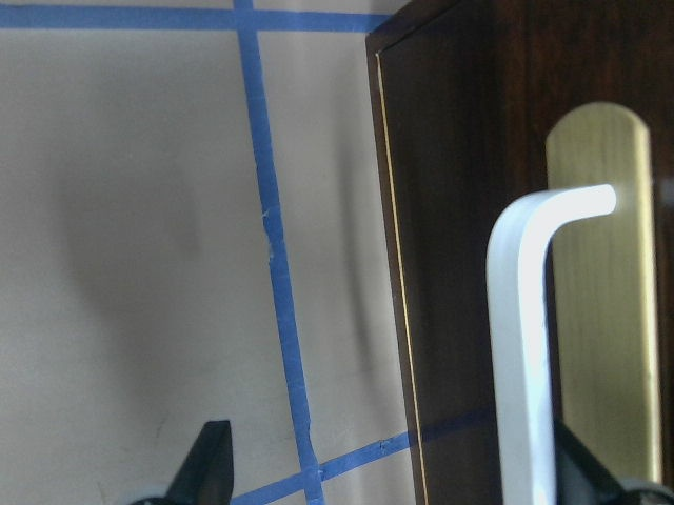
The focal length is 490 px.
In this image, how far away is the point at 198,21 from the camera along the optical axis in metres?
0.234

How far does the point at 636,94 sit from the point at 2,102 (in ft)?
0.778

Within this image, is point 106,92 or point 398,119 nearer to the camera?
point 106,92

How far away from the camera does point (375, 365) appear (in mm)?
297

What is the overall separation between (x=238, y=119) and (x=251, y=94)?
0.014 metres

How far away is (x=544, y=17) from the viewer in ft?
0.535

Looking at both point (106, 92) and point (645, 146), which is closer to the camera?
point (645, 146)

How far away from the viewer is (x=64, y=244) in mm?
222

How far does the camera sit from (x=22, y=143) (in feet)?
0.691

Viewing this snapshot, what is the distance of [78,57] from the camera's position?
0.706ft

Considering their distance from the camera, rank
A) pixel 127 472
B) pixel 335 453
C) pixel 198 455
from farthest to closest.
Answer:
pixel 335 453, pixel 127 472, pixel 198 455

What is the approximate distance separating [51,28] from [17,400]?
16.5 centimetres

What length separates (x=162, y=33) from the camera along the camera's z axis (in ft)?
0.748

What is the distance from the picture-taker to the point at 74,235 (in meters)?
0.223

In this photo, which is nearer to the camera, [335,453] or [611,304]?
[611,304]

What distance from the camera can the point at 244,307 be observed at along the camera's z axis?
0.853ft

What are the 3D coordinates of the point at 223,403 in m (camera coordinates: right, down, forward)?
(-0.065, 0.081, 0.262)

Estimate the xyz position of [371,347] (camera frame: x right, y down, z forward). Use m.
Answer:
(0.015, 0.058, 0.294)

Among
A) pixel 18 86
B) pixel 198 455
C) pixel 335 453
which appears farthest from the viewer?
pixel 335 453

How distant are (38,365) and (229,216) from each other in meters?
0.110

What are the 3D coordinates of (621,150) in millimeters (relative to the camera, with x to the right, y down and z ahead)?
(80, -29, 143)

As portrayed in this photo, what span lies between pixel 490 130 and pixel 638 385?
0.345ft

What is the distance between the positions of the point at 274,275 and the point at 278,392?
0.067 meters
